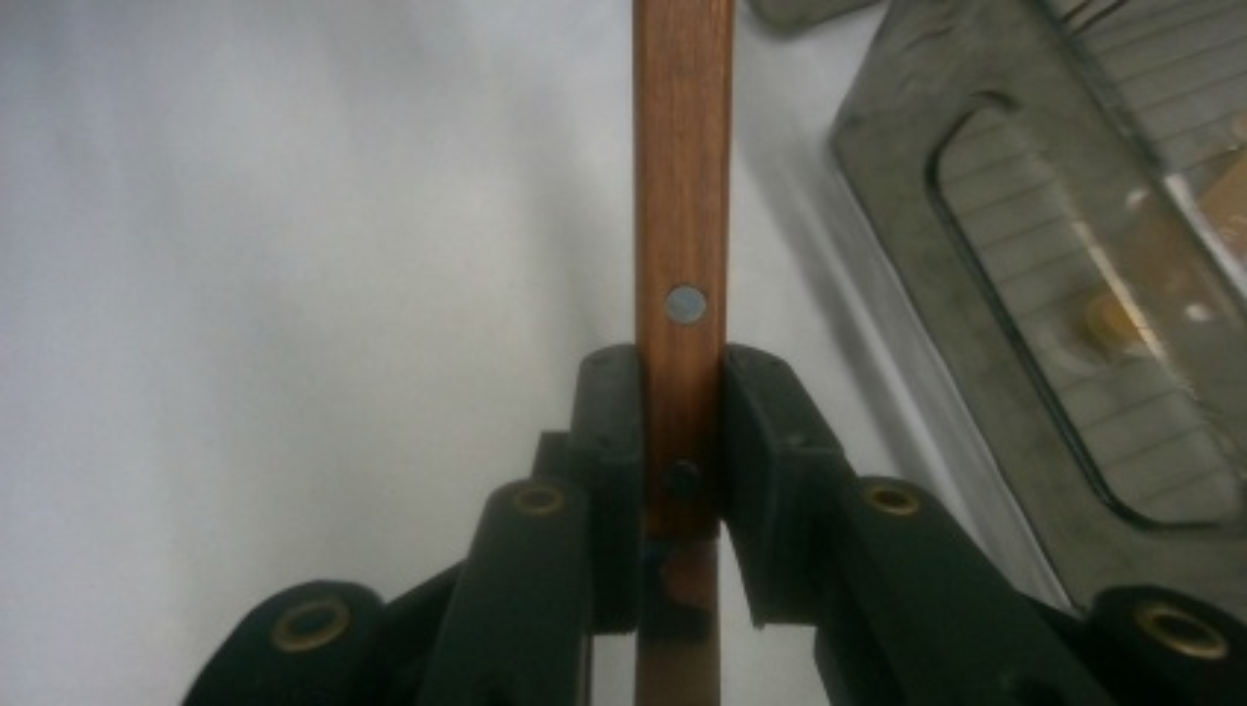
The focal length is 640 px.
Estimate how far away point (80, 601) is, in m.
0.15
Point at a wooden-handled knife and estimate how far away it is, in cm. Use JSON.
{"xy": [680, 222], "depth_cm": 8.3}
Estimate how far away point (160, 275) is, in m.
0.17
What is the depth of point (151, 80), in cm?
18.6
